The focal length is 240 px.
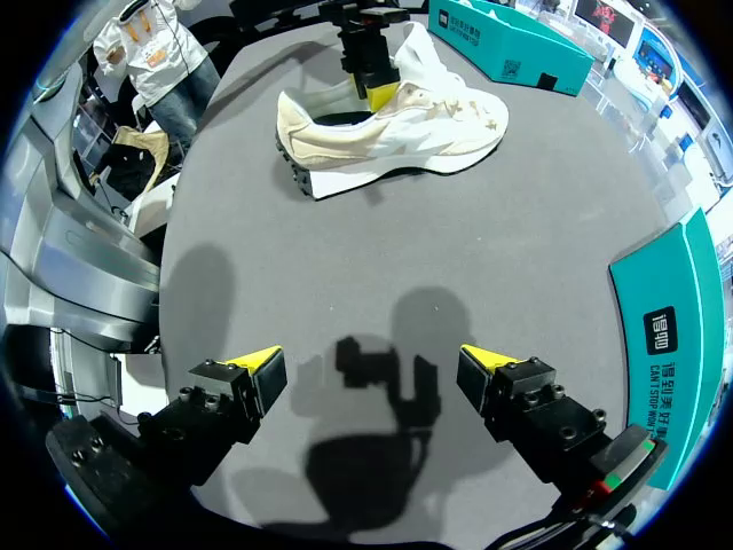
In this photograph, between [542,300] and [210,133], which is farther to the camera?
[210,133]

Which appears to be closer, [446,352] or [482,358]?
[482,358]

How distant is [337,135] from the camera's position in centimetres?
19.6

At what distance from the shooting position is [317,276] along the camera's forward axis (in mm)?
238

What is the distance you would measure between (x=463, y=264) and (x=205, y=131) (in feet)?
1.695

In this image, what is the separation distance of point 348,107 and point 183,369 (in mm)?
371

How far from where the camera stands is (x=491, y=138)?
0.242 metres

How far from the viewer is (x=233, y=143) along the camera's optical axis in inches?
12.62

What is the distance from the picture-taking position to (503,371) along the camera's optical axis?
0.225 ft

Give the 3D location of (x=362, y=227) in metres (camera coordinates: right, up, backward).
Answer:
(-0.010, 0.038, -0.252)

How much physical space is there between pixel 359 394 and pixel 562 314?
232 mm

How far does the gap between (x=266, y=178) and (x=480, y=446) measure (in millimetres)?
398

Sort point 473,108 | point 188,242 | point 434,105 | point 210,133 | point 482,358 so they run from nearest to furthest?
point 482,358 < point 434,105 < point 473,108 < point 188,242 < point 210,133

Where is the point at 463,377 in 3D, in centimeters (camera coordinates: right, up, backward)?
(4.3, -5.4, -10.1)

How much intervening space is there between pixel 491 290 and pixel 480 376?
15.9 cm

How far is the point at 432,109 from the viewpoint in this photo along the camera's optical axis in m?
0.199

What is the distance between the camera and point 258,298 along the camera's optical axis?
23.4 centimetres

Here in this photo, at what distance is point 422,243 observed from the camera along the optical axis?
24.1cm

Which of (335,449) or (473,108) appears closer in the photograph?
(335,449)

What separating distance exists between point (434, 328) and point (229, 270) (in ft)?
0.757

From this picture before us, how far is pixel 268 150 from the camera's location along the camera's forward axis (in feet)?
0.995

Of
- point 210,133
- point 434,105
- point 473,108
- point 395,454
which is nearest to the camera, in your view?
point 395,454

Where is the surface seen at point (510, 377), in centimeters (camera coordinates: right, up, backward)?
(4.5, -3.7, -6.4)
